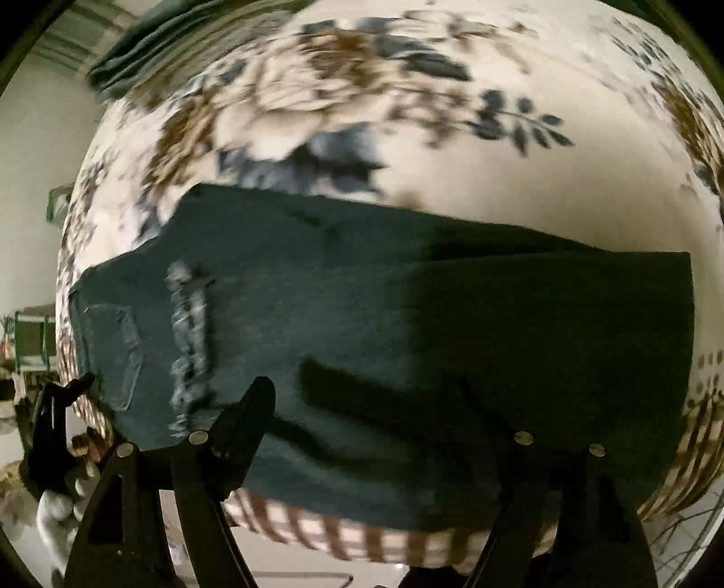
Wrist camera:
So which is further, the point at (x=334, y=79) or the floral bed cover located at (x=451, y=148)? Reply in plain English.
Looking at the point at (x=334, y=79) and the floral bed cover located at (x=451, y=148), the one further back is the point at (x=334, y=79).
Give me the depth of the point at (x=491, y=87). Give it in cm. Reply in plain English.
From the lens, the point at (x=491, y=87) is about 12 centimeters away.
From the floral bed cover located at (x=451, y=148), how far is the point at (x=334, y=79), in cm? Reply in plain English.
The distance of the floral bed cover located at (x=451, y=148) from the point at (x=334, y=79) is about 11 centimeters.
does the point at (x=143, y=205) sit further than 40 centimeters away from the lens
Nope
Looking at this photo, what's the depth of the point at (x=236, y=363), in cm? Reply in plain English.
In this image, the depth of the point at (x=236, y=363) is roughly 15 centimeters.
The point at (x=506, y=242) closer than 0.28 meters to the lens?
Yep
